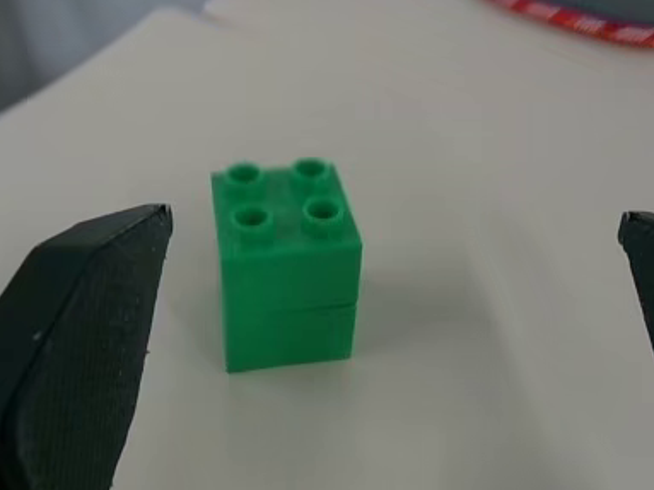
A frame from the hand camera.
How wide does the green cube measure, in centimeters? Approx. 2.9 cm
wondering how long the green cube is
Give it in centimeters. Approx. 4.5 cm
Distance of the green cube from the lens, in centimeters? Approx. 13.8 cm
